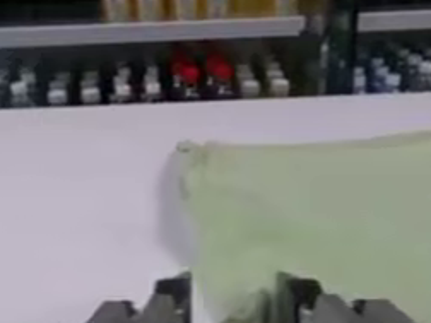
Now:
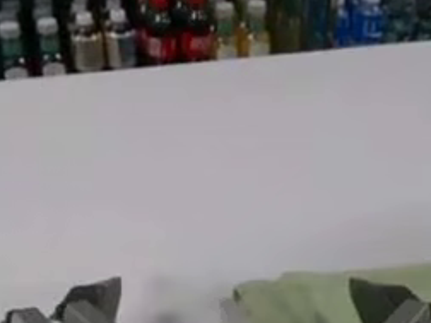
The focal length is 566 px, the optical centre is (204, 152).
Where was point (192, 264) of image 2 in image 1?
[108, 226]
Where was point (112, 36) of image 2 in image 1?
hidden
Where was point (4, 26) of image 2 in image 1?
[53, 93]
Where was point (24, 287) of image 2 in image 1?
out of view
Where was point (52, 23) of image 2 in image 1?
[95, 92]
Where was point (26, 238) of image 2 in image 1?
out of view
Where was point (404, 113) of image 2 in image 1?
[323, 142]
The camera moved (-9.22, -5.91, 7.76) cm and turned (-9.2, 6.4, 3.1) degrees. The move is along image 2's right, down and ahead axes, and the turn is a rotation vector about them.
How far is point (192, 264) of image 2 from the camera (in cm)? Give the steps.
Match in image 1: (108, 226)
Lens distortion: small
Corrected for the turn = (108, 226) rotated by (9.2, -6.4, -3.1) degrees = (44, 142)
Shift in x = 44 - 192 = -148 px
Pixels from centre = 44 - 204 = -160 px
Depth = (focal length * move right - pixels from centre * move ahead) / shift = (566 * (-9.22) - (-160) * 7.76) / (-148) = (-5218.52 - (-1241.6)) / (-148) = -3976.92 / (-148) = 26.9 cm
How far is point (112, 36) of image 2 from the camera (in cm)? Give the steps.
Match in image 1: hidden, so can't triangulate
Estimated depth ≈ 113.5 cm
